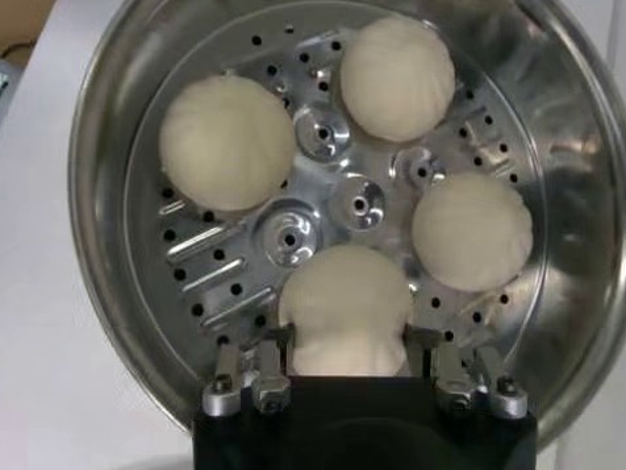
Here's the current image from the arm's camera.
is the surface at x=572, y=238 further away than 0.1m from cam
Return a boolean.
True
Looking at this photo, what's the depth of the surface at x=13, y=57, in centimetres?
109cm
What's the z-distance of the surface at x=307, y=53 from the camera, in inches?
11in
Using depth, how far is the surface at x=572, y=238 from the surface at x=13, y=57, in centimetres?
130cm
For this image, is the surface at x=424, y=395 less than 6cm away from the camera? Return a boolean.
False
